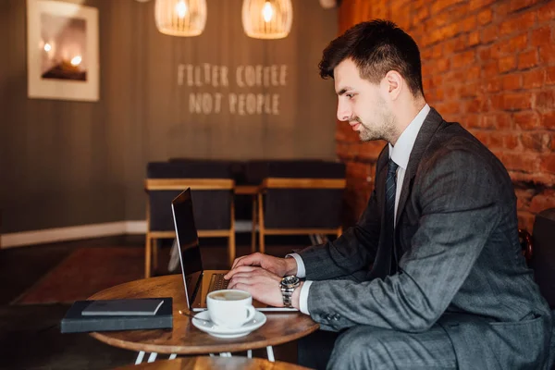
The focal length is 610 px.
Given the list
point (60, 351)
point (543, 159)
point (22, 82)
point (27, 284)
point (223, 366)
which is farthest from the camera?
point (22, 82)

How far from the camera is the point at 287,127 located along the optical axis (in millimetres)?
6840

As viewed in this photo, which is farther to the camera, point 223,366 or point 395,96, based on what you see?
point 395,96

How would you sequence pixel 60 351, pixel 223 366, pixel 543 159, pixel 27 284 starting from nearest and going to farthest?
1. pixel 223 366
2. pixel 543 159
3. pixel 60 351
4. pixel 27 284

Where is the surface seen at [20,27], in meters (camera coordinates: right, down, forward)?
(-2.43, -1.49, 5.75)

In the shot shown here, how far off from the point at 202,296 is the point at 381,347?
0.51m

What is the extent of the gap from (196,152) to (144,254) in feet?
5.53

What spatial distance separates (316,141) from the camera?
6.85 metres

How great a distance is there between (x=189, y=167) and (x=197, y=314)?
124 inches

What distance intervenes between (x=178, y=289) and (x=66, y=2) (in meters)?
5.12

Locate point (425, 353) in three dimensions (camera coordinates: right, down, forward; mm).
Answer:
(345, 395, 1424)

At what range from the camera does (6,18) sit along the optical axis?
565cm

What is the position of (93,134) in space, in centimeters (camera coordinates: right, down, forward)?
(-193, -53, 639)

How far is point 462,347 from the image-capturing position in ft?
4.72

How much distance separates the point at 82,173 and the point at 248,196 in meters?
1.74

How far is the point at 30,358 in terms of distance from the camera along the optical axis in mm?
2918

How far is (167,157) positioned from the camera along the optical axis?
22.2 feet

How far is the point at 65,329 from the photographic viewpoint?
132 centimetres

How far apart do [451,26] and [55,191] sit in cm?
428

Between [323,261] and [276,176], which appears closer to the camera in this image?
[323,261]

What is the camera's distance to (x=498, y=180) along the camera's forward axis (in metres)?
1.53

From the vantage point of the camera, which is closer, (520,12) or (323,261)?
(323,261)

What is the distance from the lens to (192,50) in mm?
6672
